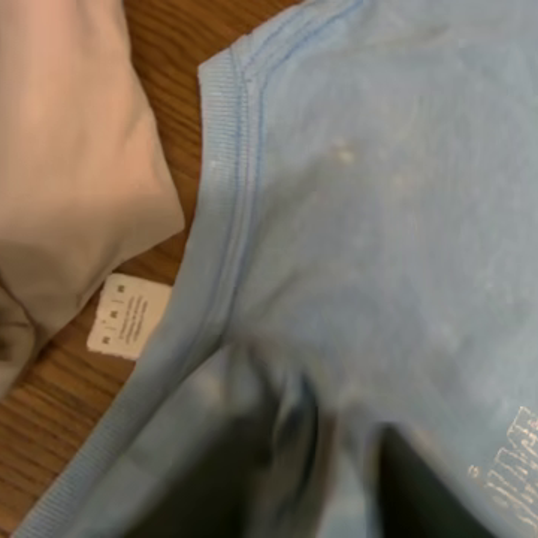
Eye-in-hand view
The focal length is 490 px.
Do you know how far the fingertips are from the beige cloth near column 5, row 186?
around 0.104 metres

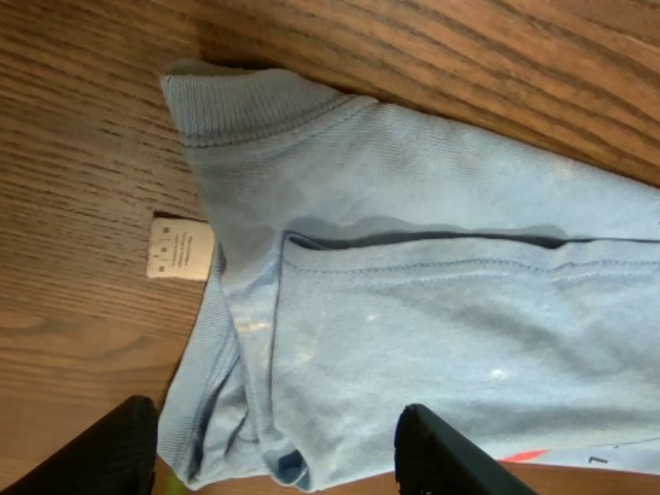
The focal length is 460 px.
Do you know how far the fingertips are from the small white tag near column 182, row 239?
around 0.088 metres

